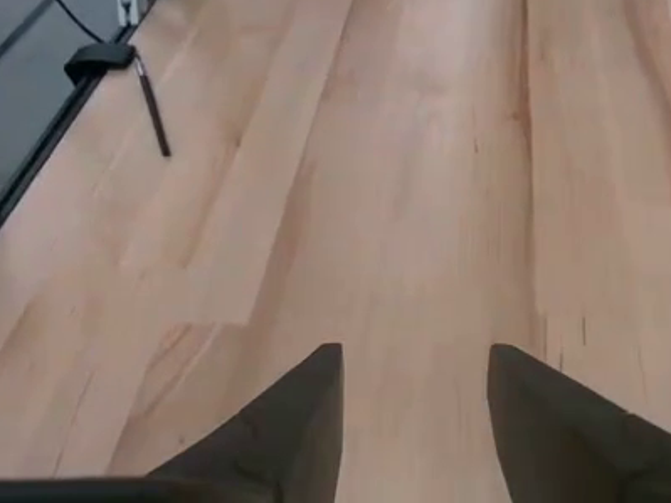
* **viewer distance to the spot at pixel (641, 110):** 0.31 m
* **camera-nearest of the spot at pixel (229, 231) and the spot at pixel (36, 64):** The spot at pixel (229, 231)
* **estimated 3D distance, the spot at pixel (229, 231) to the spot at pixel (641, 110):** 0.25 m
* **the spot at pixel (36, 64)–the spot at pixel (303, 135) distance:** 0.30 m
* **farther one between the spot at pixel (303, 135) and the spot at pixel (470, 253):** The spot at pixel (303, 135)
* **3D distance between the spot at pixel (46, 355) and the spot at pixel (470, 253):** 0.23 m
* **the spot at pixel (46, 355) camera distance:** 0.29 m
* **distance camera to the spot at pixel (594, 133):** 0.30 m
